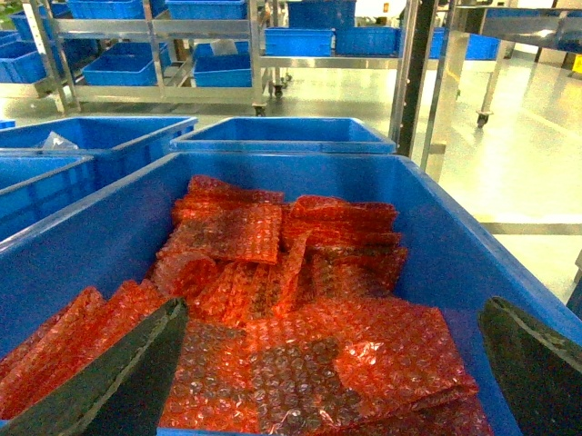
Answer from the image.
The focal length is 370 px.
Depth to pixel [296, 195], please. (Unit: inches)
21.8in.
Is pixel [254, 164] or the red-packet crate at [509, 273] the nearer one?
The red-packet crate at [509, 273].
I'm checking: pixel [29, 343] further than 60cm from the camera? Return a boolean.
False
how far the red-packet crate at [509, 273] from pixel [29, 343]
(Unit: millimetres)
314mm.
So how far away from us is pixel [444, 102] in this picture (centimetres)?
74.4cm.
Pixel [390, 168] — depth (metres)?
0.531m.
